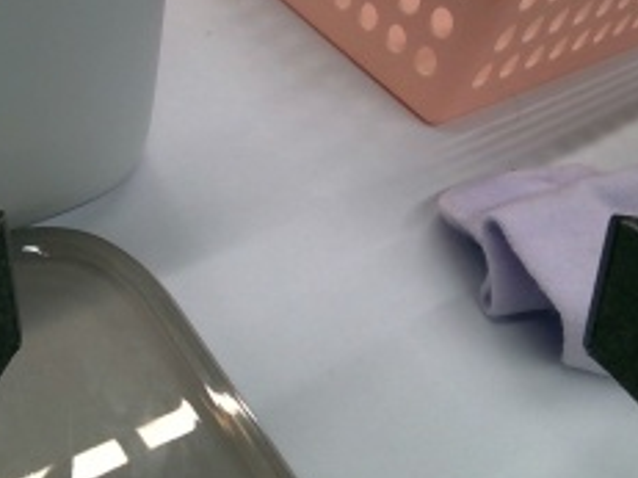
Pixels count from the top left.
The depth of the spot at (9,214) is 14.6 centimetres.
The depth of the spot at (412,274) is 18.1 centimetres.
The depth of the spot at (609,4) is 23.8 centimetres.
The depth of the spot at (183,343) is 14.5 centimetres.
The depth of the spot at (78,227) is 16.1 centimetres.
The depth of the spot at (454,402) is 15.9 centimetres.
